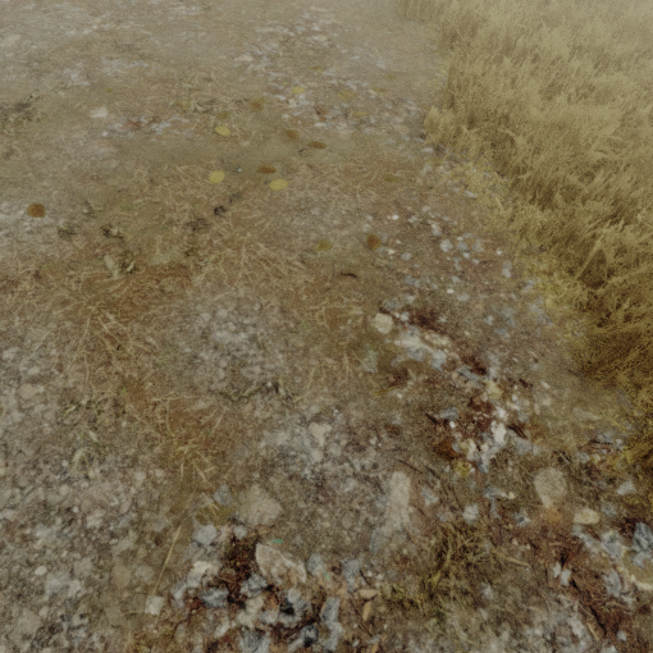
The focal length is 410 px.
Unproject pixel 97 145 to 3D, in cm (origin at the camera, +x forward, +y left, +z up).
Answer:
(307, 169, 133)

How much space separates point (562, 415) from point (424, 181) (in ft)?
6.54

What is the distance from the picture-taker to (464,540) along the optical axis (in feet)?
5.87

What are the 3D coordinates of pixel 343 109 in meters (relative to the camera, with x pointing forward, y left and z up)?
(3.75, -0.15, 1.92)

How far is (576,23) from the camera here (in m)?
4.78

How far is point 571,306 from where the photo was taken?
8.83ft

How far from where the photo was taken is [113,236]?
2.57 metres

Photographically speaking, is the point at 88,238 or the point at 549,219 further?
the point at 549,219

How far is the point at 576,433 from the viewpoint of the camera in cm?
217

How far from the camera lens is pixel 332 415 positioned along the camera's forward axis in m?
2.06

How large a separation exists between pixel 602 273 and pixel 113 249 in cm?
307

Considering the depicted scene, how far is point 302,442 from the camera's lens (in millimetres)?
1959

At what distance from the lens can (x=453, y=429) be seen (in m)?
2.09

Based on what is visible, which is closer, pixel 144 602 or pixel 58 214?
pixel 144 602

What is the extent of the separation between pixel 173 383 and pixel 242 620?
110 cm

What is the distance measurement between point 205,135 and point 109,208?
105 cm

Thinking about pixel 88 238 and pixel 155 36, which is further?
pixel 155 36

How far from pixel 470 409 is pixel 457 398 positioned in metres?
0.08

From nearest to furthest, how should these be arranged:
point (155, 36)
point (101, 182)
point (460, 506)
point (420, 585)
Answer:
1. point (420, 585)
2. point (460, 506)
3. point (101, 182)
4. point (155, 36)

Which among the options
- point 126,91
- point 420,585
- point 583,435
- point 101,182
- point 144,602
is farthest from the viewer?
point 126,91

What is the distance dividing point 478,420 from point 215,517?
1.38 m

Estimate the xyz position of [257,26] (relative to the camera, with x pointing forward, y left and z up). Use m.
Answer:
(4.50, 0.73, 3.17)

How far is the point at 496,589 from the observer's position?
1.69 m
